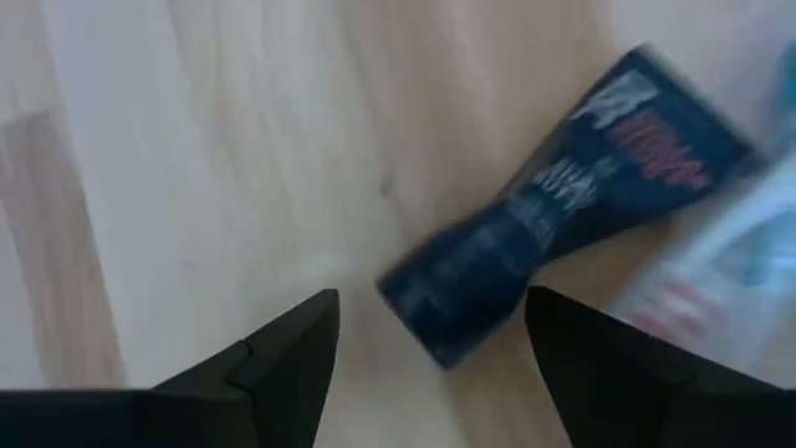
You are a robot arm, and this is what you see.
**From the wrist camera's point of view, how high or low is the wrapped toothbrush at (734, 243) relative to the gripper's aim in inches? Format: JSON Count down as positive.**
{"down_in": -0.6}

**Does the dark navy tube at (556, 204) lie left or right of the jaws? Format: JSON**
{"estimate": "right"}

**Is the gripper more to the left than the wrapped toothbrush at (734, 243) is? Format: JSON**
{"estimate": true}

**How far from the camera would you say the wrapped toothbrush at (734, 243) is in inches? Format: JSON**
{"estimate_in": 4.2}

